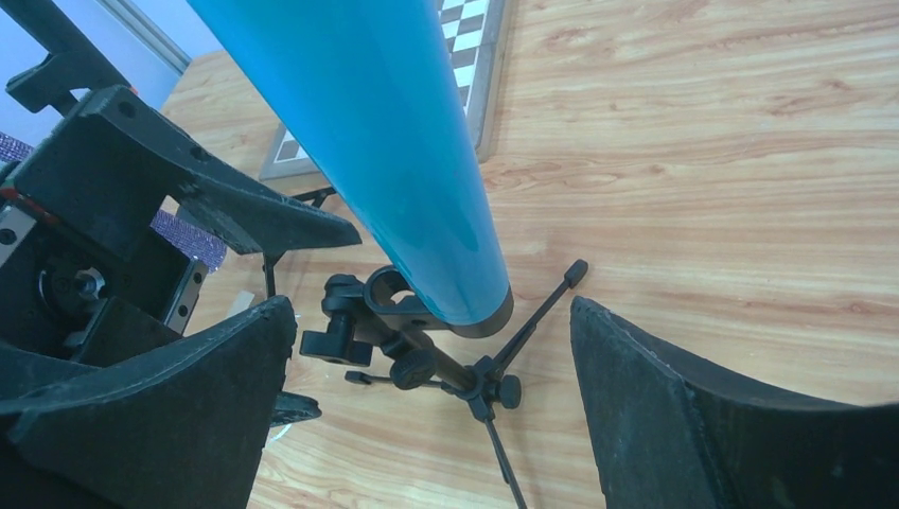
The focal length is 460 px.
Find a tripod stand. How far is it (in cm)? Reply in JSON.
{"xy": [372, 322], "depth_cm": 18.5}
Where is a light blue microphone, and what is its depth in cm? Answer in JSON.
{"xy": [345, 60], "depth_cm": 6.9}
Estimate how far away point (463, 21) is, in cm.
53.3
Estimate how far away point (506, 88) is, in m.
0.487
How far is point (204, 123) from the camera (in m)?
0.736
